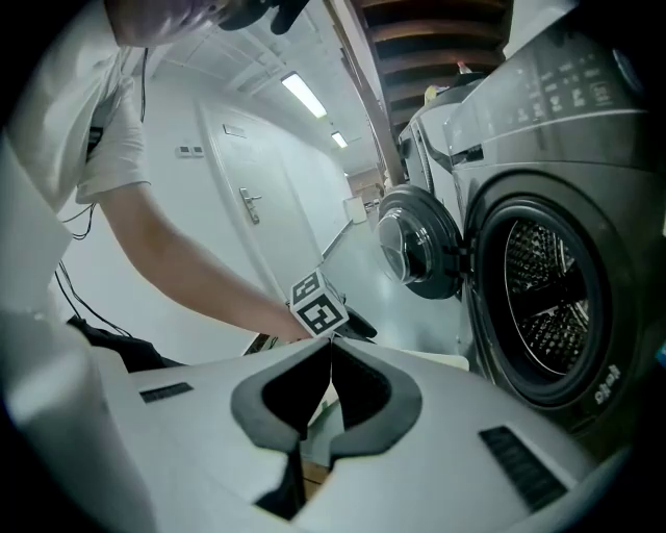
**Which object, the spot at (317, 255) or the spot at (248, 161), has more distance to the camera?**
the spot at (317, 255)

**Which object, the spot at (280, 212) or the spot at (421, 247), has more distance to the camera?**
the spot at (280, 212)

**Which object, the spot at (470, 235) or the spot at (358, 153), has more distance to the camera?**
the spot at (358, 153)

**For this image, determine the depth of the spot at (279, 156).**
roughly 1.79 m

**Work out how far the spot at (317, 255) is from the spot at (470, 235).**
roughly 1.99 m

